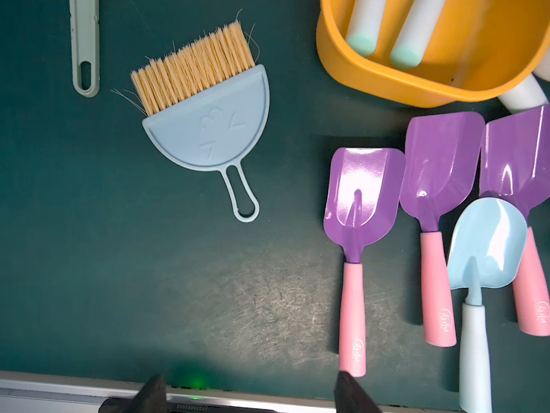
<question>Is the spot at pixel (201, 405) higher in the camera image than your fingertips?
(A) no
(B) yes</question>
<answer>A</answer>
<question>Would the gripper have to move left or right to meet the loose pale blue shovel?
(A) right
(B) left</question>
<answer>A</answer>
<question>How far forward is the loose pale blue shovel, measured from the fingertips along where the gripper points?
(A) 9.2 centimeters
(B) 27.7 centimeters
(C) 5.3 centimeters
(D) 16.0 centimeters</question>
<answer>D</answer>
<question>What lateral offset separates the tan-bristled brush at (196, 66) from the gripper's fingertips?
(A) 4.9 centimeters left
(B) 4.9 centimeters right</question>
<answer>A</answer>
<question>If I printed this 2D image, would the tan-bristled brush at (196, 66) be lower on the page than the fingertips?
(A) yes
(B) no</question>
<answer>B</answer>
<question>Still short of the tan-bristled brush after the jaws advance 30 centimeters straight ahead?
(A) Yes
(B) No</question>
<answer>B</answer>
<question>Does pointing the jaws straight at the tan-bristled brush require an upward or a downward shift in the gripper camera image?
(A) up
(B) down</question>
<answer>A</answer>
